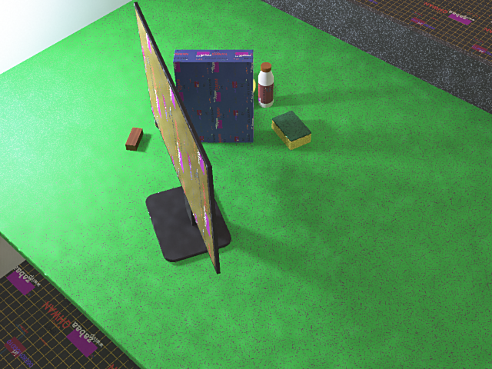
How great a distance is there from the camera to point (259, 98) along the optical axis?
6.106 feet

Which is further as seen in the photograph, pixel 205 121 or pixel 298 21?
pixel 298 21

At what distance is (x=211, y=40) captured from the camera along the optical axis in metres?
2.092

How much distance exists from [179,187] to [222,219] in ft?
0.514

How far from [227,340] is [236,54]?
2.258 feet

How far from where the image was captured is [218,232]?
156.3 cm

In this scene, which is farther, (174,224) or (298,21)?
(298,21)

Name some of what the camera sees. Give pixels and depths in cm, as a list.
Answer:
- box (217, 92): 164.4 cm
- block (134, 139): 176.3 cm

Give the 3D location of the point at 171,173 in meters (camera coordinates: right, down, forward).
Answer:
(-0.198, -0.030, 1.707)

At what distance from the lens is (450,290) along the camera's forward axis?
1.457 metres

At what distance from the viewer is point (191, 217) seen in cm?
156.2

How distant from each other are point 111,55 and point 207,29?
32.8 centimetres

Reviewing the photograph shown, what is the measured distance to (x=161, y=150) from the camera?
1.764 meters

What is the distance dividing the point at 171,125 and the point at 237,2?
1004 mm

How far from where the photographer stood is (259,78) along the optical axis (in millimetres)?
1808

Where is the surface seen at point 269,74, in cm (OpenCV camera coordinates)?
(6.6, -30.7, 179.4)

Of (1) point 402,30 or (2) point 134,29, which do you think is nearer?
(1) point 402,30

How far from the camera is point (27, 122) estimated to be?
184.5cm
